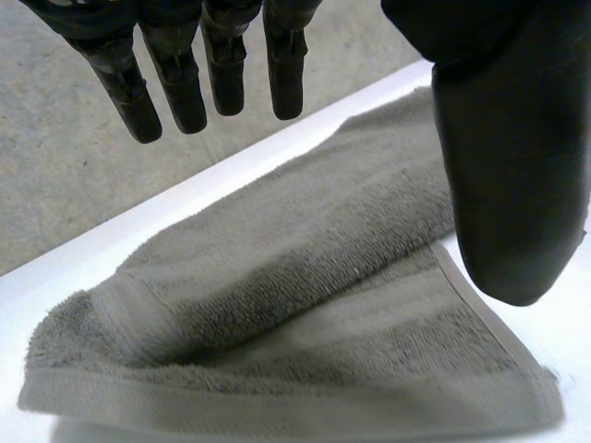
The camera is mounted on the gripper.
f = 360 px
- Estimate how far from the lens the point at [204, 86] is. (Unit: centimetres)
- 67.4 centimetres
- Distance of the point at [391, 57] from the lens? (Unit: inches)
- 36.5 inches
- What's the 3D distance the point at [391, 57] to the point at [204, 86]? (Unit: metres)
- 0.517 metres
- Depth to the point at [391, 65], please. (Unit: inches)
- 36.6 inches
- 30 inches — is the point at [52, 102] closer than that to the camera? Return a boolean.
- True
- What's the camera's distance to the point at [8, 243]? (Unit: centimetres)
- 55.5 centimetres
